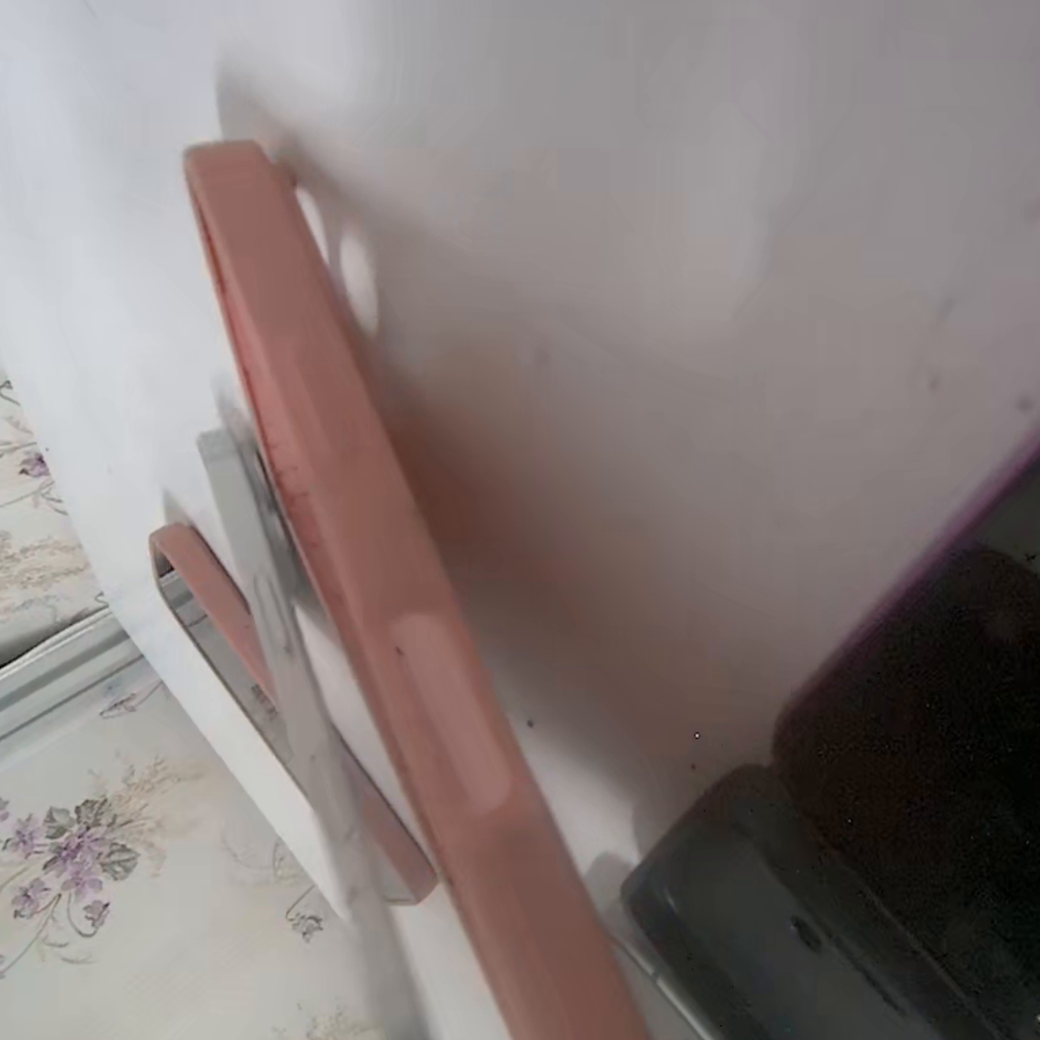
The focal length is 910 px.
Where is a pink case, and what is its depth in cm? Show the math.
Location: (384, 578)
Edge pixels: (382, 736), (493, 690)
Size in pixels = sqrt((493 - 382)^2 + (736 - 690)^2) = 120 px
True size: about 1.2 cm
Depth = focal length * true size / size in pixels = 910 * 1.2 / 120 = 9.1 cm
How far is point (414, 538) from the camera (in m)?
0.10
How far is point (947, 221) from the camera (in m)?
0.07
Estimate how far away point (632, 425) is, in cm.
10.9
